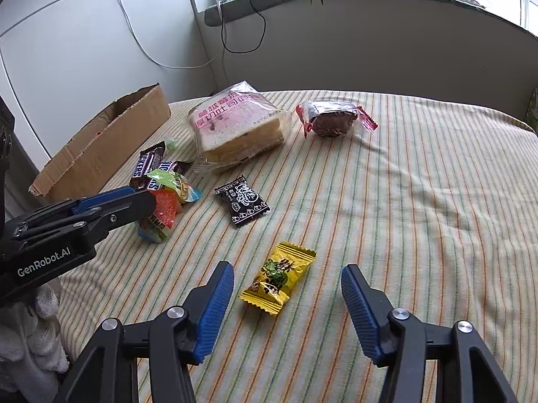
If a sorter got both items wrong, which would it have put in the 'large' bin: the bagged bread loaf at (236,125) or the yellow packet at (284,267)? The yellow packet.
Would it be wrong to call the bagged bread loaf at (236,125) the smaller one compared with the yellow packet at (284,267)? Yes.
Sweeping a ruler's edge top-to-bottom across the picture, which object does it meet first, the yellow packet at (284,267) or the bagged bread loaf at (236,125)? The bagged bread loaf.
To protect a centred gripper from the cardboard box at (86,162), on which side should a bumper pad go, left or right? Left.
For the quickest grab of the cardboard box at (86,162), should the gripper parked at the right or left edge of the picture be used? Left.
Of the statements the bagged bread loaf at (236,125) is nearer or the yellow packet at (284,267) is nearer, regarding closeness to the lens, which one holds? The yellow packet is nearer.
